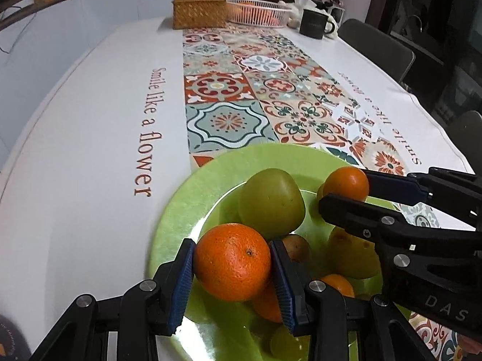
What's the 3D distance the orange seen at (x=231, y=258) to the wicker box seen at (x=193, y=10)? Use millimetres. Straight line: 666 mm.
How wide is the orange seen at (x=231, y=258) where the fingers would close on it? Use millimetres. Somewhere near 36 mm.
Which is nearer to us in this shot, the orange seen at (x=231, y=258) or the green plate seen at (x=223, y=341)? The orange, it seems.
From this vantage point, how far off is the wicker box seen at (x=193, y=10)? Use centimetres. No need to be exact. Roughly 47 cm.
